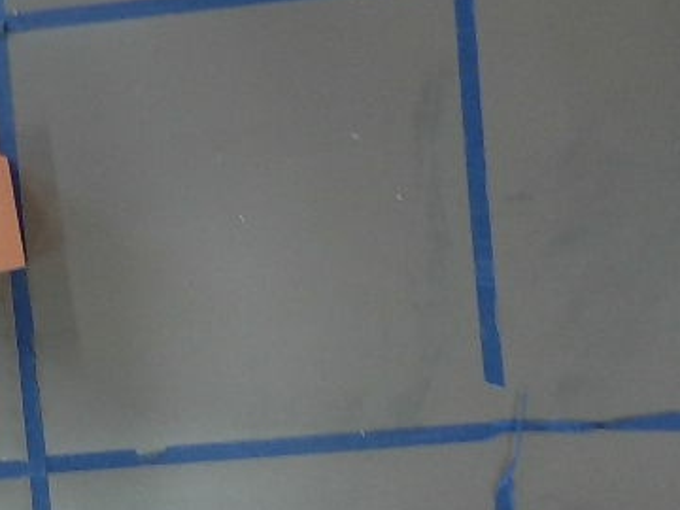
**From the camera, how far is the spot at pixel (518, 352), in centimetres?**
46.0

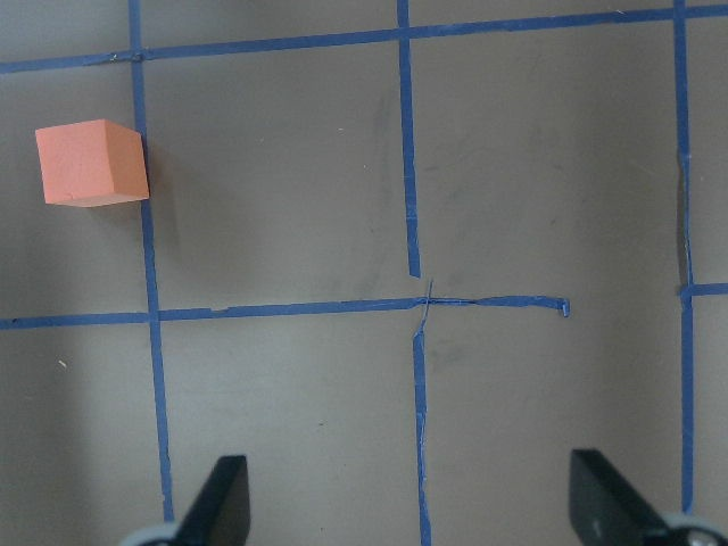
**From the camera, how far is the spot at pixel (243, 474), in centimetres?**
14.2

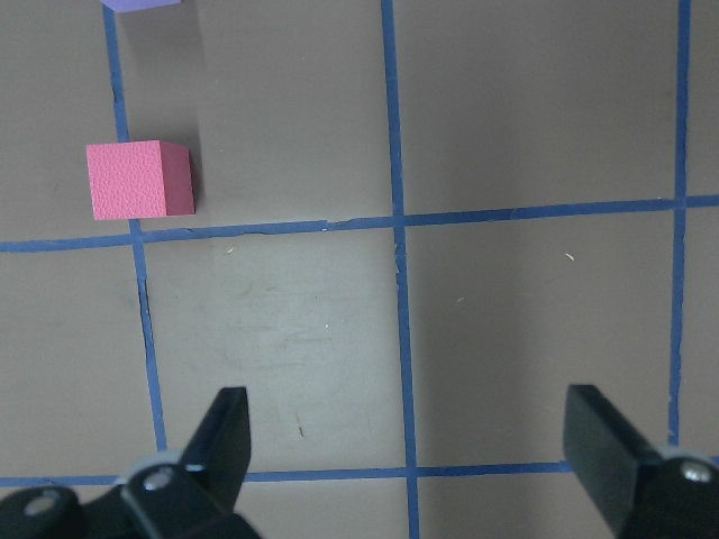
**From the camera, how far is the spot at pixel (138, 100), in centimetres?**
45.8

